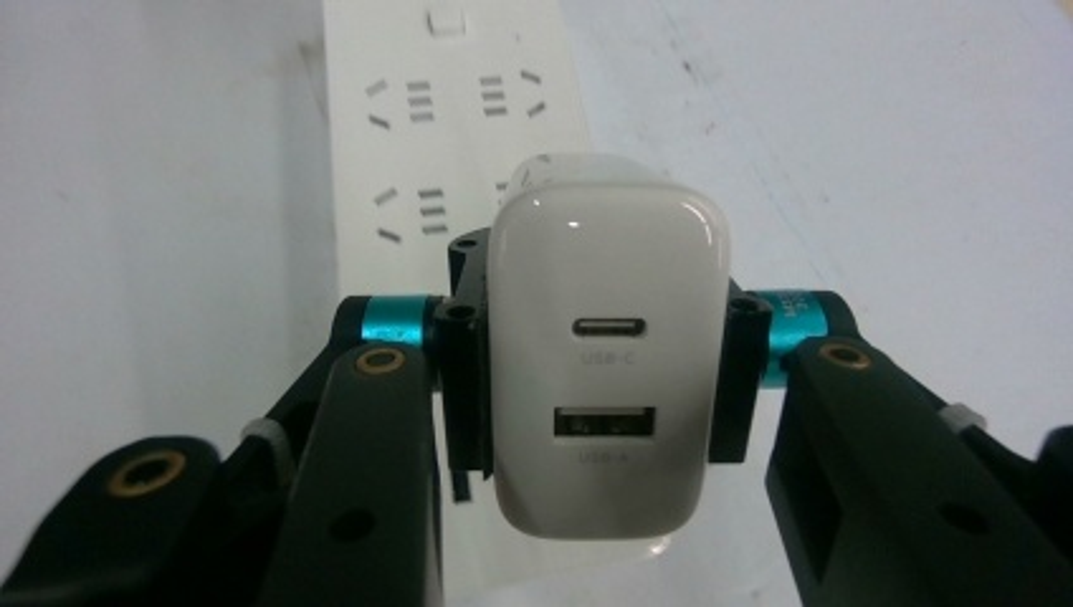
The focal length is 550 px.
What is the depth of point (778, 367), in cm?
8.7
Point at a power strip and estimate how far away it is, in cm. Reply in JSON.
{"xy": [451, 82], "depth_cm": 19.1}
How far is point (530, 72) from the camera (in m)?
0.196
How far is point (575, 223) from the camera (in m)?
0.076
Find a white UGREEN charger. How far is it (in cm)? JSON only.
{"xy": [608, 249], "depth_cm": 7.7}
